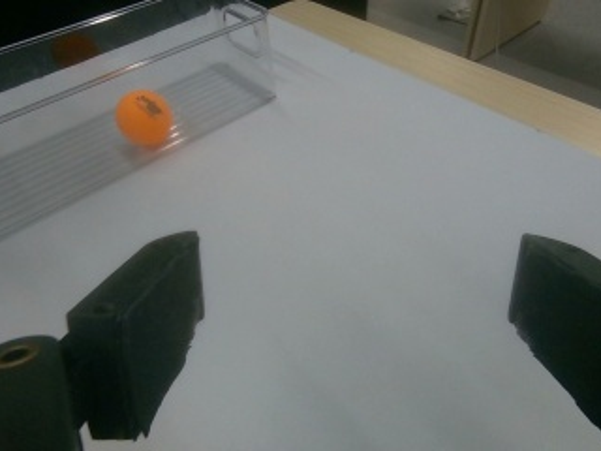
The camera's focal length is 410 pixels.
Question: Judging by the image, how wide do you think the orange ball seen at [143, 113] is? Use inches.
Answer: ~1.5 inches.

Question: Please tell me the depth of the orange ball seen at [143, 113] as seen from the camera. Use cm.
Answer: ~29.4 centimetres.

